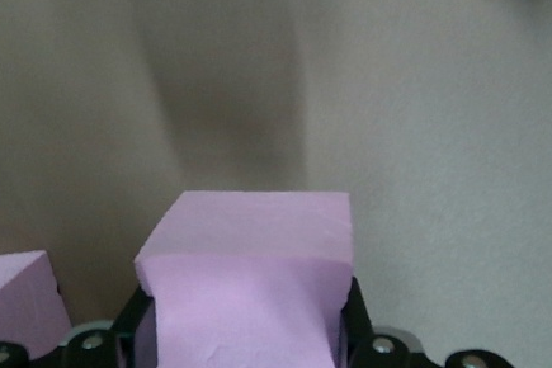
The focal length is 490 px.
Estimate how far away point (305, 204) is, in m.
0.174
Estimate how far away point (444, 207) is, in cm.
26.4
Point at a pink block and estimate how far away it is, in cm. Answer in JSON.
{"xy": [246, 310], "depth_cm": 13.8}
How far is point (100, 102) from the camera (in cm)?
27.1
